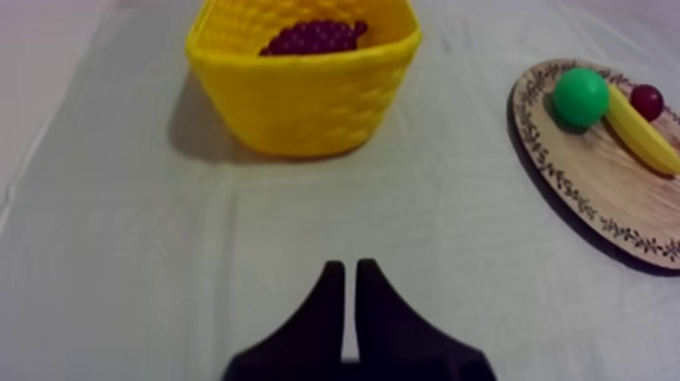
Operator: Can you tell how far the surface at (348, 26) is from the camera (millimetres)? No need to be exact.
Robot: About 397 mm.
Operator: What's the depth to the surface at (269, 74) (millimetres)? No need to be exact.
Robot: About 264 mm.
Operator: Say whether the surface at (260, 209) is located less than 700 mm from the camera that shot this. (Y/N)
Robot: Y.
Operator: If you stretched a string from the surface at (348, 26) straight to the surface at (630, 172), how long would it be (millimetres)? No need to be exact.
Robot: About 359 mm.
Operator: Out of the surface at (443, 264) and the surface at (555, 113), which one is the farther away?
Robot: The surface at (555, 113).
